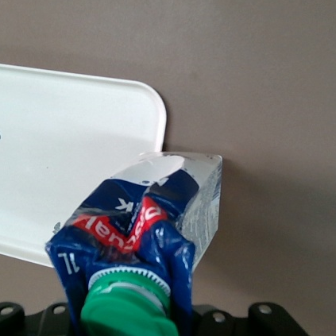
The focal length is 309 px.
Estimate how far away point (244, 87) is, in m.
0.283
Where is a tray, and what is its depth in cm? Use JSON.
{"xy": [54, 166], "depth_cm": 34.3}
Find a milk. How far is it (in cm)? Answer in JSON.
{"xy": [141, 239], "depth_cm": 10.4}
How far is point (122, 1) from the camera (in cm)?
28.9
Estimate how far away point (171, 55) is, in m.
0.291
